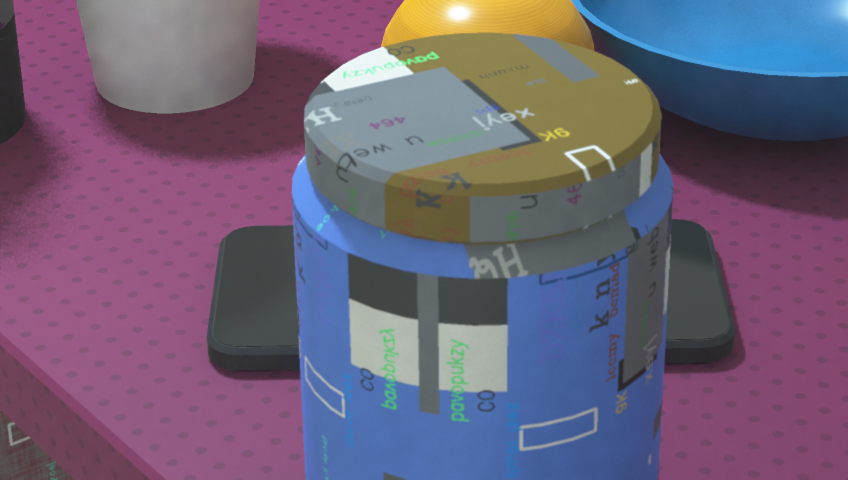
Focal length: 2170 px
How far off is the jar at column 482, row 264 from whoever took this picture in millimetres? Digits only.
464
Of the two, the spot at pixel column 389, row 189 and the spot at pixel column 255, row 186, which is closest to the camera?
spot at pixel column 389, row 189
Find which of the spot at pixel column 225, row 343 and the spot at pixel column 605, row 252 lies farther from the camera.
spot at pixel column 225, row 343
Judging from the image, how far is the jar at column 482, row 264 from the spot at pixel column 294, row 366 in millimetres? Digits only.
159
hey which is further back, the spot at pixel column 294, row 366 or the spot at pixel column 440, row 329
spot at pixel column 294, row 366
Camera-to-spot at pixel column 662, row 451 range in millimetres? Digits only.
579
